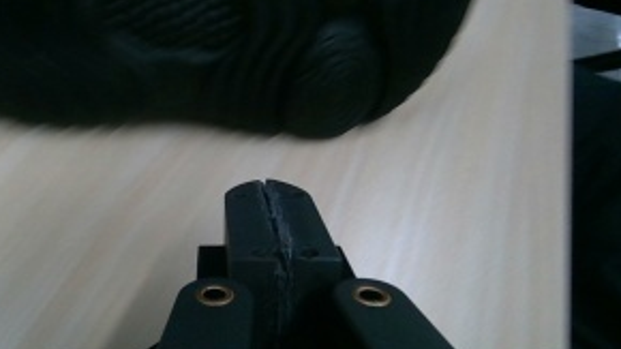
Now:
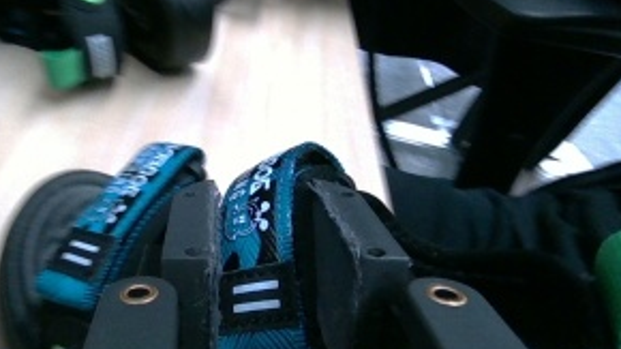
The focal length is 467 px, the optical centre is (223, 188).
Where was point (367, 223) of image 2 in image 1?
on the gripper
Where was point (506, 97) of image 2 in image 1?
out of view
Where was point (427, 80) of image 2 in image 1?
out of view
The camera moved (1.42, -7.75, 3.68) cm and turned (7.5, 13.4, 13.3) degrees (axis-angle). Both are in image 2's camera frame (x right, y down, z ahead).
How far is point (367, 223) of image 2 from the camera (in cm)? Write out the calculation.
In image 1: it moves with the camera, so can't triangulate
Depth ≈ 8.9 cm
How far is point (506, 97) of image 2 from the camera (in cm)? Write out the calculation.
In image 1: out of view, so can't triangulate
Depth ≈ 43.4 cm
